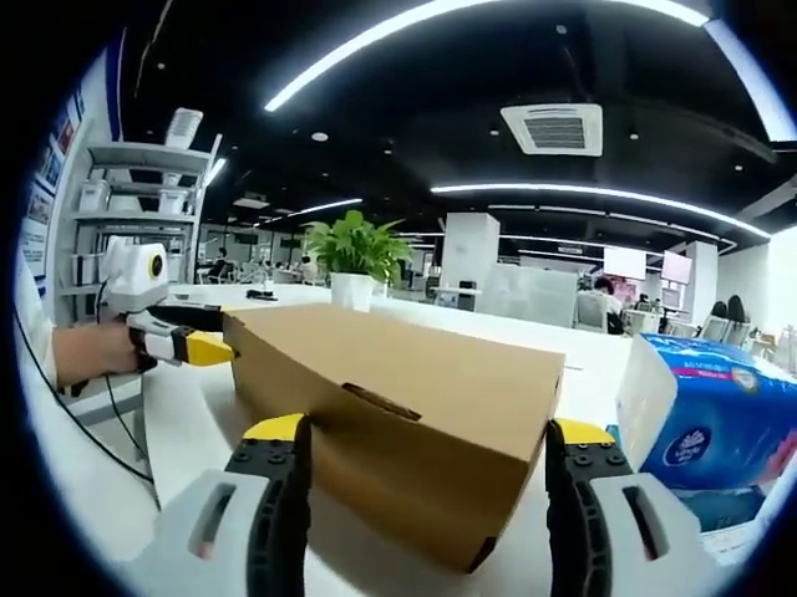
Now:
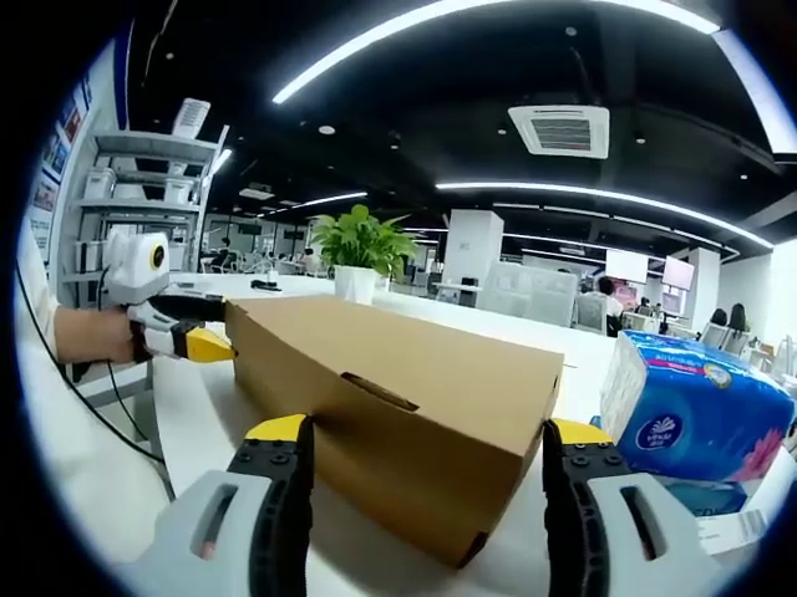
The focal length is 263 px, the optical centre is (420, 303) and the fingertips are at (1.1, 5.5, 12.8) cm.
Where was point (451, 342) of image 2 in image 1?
[451, 347]
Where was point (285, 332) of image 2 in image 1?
[283, 342]
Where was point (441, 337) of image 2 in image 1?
[440, 342]
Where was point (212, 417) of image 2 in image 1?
[211, 423]
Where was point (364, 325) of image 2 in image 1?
[362, 332]
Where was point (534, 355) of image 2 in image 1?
[536, 356]
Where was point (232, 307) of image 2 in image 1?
[228, 318]
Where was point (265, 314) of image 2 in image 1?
[262, 324]
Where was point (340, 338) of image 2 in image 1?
[338, 347]
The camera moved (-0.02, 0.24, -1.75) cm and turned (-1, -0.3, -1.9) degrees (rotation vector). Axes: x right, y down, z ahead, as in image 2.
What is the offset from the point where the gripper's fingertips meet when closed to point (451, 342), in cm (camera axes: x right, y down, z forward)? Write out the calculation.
Match in image 1: (451, 347)
Lens distortion: small
Corrected for the turn = (451, 347) rotated by (1, 0.3, 1.9) degrees = (451, 343)
Shift in y = 343 - 342 = 1 px, too small to triangulate
Estimated depth ≈ 17.8 cm
Right of the camera = (x - centre x) * depth / focal length = (451 - 420) * 17.8 / 263 = 2.1 cm
Down from the camera = (y - centre y) * depth / focal length = (342 - 303) * 17.8 / 263 = 2.6 cm
From the fingertips = (right, down, depth) - fingertips = (2.1, 2.6, 17.8) - (1.1, 5.5, 12.8) = (1.0, -2.9, 5.0) cm
If I closed now, would that point be between the fingertips? no
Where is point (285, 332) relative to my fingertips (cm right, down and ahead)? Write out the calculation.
Match in image 1: (283, 342)
Lens distortion: too large to triangulate
Estimated depth ≈ 14.8 cm
Right of the camera ≈ -8.4 cm
Down from the camera ≈ 1.8 cm
From the fingertips = (right, down, depth) - fingertips = (-8.4, 1.8, 14.8) - (1.1, 5.5, 12.8) = (-9.5, -3.7, 2.0) cm
If I closed now, would that point be between the fingertips? no
